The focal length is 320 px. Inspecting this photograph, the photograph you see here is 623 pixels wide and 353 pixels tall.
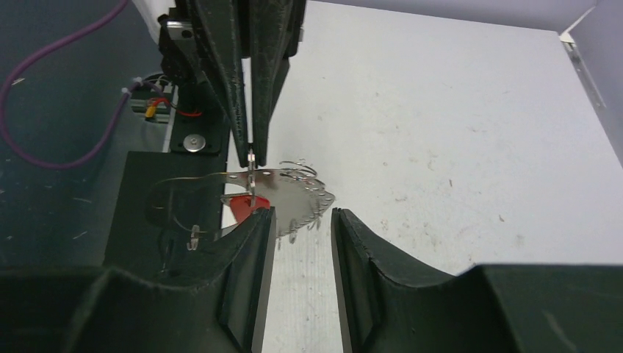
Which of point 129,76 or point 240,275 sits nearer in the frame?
point 240,275

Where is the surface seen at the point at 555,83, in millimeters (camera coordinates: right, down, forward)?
(511, -191, 652)

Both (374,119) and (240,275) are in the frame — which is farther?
(374,119)

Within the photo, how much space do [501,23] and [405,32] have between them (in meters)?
0.260

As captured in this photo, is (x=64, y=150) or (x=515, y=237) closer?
(x=64, y=150)

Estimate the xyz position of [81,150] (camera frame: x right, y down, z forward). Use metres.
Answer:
(-0.310, -0.035, 0.429)

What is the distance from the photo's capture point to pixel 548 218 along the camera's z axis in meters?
0.507

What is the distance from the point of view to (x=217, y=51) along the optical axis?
14.1cm

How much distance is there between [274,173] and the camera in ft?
0.556

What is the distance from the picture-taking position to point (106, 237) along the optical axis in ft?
1.275

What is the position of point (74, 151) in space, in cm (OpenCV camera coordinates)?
(-31.8, -3.4, 42.8)

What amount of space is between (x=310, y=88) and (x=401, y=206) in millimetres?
244

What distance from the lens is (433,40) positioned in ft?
2.115

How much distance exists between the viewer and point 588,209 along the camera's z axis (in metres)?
0.528

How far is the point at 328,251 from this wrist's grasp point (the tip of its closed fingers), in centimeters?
29.1

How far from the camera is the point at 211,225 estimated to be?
1.359 ft

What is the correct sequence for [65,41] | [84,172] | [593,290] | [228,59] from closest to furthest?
[593,290] < [228,59] < [84,172] < [65,41]

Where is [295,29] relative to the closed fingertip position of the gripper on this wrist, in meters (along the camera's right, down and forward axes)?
(-0.005, -0.104, 0.037)

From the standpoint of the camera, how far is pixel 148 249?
388mm

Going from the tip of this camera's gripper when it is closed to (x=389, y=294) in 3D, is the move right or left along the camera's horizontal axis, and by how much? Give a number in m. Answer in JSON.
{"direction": "right", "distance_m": 0.016}

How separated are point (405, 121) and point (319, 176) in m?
0.189

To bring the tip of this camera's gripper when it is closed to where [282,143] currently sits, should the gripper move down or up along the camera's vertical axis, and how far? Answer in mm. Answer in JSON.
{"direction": "up", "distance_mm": 68}

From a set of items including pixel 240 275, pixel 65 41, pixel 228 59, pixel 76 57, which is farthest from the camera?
pixel 76 57

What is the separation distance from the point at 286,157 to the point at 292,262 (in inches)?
6.01

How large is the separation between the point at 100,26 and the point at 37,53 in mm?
105

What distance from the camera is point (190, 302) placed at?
46mm

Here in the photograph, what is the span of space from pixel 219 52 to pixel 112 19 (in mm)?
530
